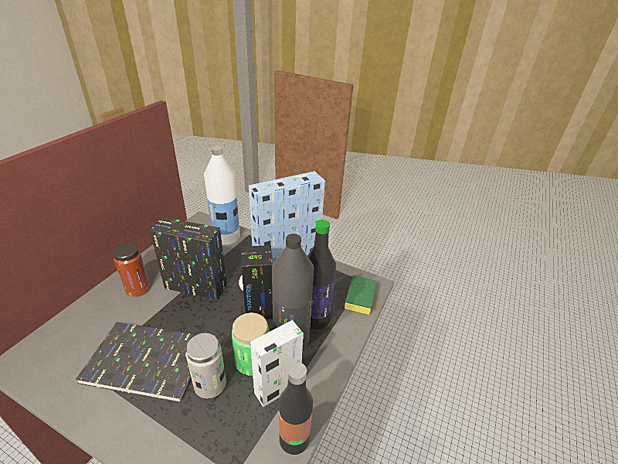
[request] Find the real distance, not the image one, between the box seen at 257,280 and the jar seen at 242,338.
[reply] approximately 15.6 cm
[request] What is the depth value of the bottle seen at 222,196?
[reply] approximately 111.5 cm
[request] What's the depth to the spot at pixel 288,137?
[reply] approximately 245.3 cm
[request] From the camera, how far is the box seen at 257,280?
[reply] approximately 89.7 cm
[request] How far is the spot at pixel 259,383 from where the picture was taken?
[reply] approximately 75.6 cm
